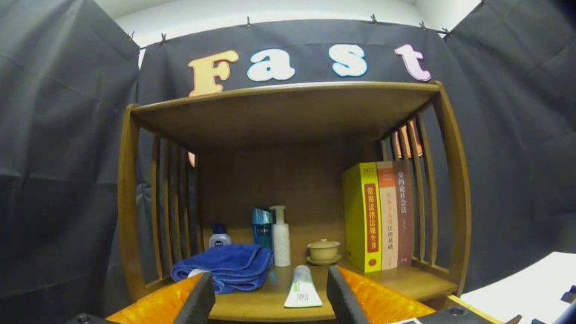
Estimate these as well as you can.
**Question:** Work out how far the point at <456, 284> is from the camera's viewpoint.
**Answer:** 12.7 in

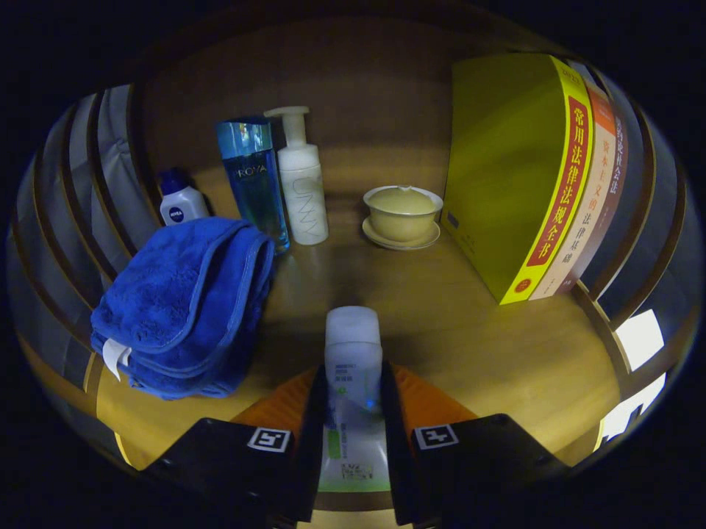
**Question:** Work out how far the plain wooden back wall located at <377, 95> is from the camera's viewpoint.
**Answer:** 7.9 in

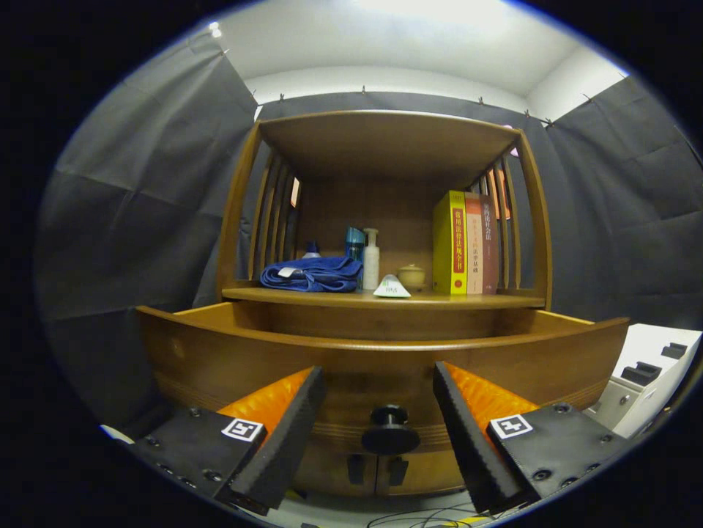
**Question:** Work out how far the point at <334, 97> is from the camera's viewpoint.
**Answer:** 47.3 in

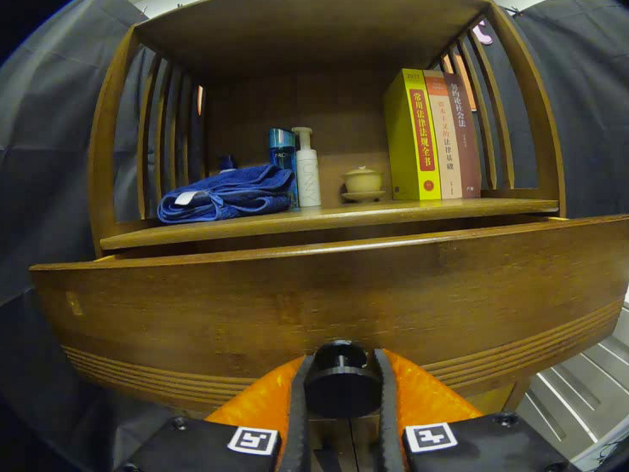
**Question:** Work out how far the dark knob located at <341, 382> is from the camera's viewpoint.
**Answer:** 4.1 in

